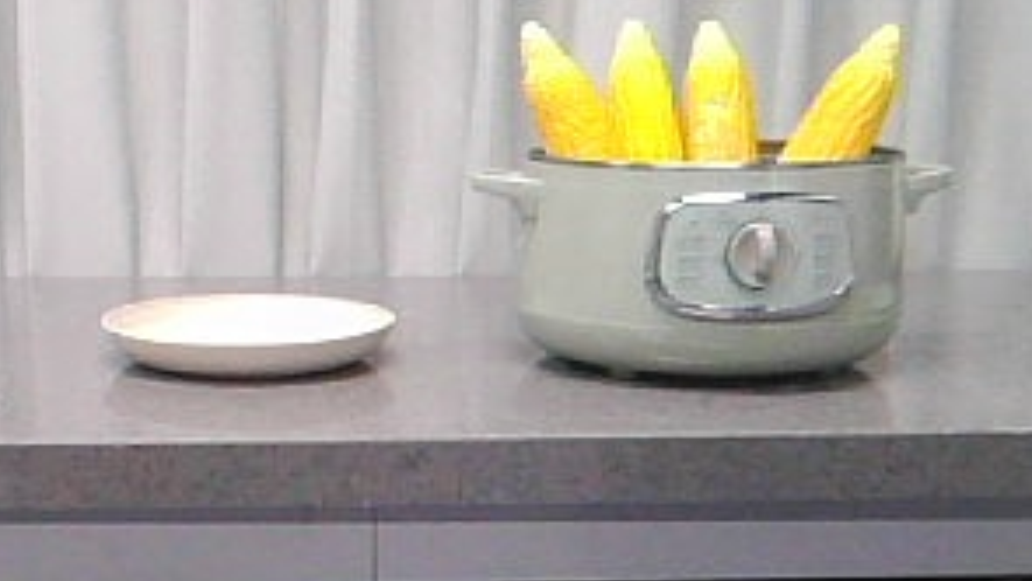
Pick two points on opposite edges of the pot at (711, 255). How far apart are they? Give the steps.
Physical span ≈ 12.2 cm
Opposite edges: (710, 167), (713, 377)
Span in the image = √((713 − 710)² + (377 − 167)²) = 210 px
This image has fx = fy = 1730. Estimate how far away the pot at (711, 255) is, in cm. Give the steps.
Depth = focal length × physical span / span in the image = 1730 × 12.2 / 210 = 100.5 cm
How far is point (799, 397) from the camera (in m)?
1.024
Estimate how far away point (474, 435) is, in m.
0.934
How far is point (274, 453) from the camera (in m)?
0.931
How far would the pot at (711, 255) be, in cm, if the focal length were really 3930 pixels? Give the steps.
Depth = focal length × physical span / span in the image = 3930 × 12.2 / 210 = 228.3 cm
